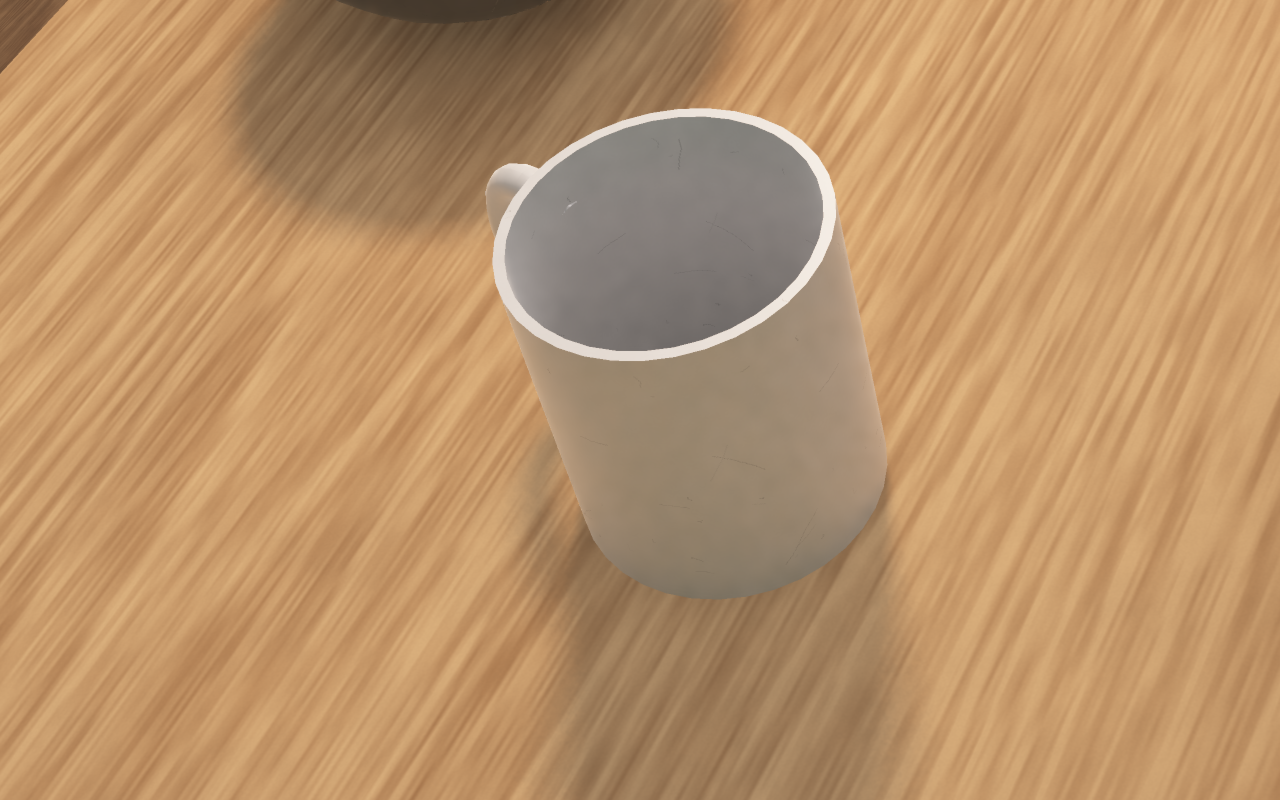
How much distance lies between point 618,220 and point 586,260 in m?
0.013

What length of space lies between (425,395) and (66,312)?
134 mm

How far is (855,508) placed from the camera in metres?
0.575

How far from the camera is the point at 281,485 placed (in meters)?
0.637

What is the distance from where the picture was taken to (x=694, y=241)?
1.946 ft

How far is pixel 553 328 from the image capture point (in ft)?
1.899

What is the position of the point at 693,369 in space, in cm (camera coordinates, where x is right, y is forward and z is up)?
(1.2, 51.1, 0.7)

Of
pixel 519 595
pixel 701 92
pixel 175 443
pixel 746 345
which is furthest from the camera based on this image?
pixel 701 92

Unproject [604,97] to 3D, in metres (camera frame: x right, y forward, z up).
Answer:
(-0.011, 0.717, 0.097)

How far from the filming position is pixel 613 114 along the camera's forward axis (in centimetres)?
71.0

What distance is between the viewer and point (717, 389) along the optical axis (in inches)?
20.35

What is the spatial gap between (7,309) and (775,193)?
27.8cm

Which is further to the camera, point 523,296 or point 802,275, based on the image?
point 523,296

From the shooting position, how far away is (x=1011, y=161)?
0.659 metres

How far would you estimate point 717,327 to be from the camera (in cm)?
61.8

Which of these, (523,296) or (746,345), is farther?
(523,296)
